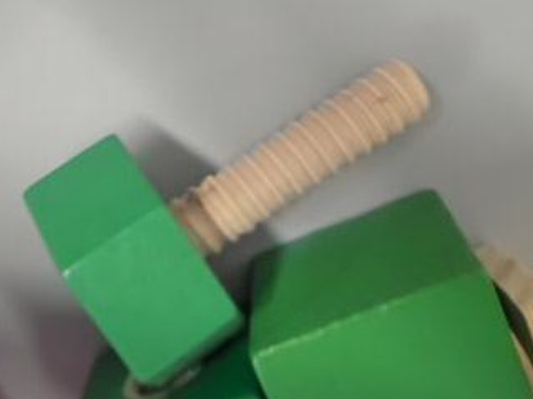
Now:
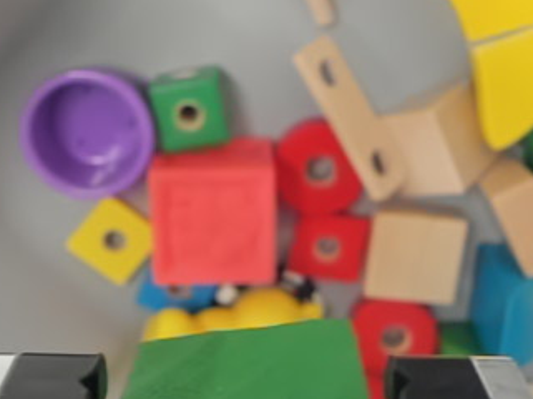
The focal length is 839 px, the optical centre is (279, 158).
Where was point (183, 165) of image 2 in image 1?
out of view
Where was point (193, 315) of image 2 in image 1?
out of view
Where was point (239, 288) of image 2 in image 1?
out of view
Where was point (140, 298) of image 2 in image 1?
out of view
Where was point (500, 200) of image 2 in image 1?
out of view
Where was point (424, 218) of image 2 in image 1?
out of view
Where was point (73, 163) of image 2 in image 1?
out of view
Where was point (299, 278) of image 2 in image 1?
out of view
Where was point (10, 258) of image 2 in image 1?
out of view
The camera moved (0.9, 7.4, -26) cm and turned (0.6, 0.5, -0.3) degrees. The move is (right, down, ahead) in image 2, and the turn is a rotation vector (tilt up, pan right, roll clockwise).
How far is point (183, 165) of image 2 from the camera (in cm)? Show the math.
Match in image 1: out of view, so can't triangulate
Depth ≈ 37.1 cm
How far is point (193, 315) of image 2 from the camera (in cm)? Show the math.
Match in image 1: out of view, so can't triangulate
Depth ≈ 42.5 cm
